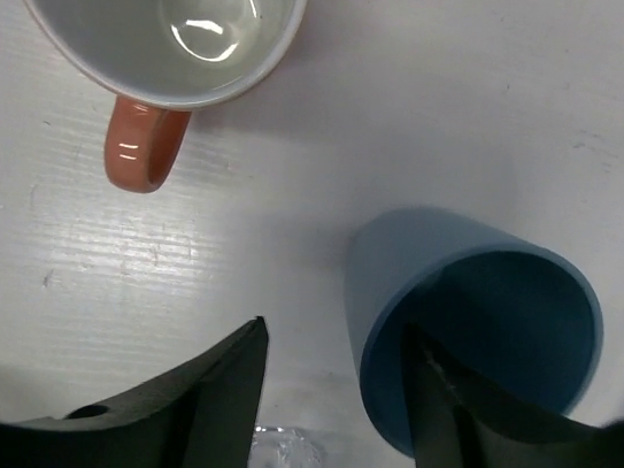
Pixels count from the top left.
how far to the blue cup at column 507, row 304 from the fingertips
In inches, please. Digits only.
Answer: 3.0
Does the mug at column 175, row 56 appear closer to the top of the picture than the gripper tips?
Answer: yes
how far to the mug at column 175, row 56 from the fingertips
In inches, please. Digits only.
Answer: 5.3
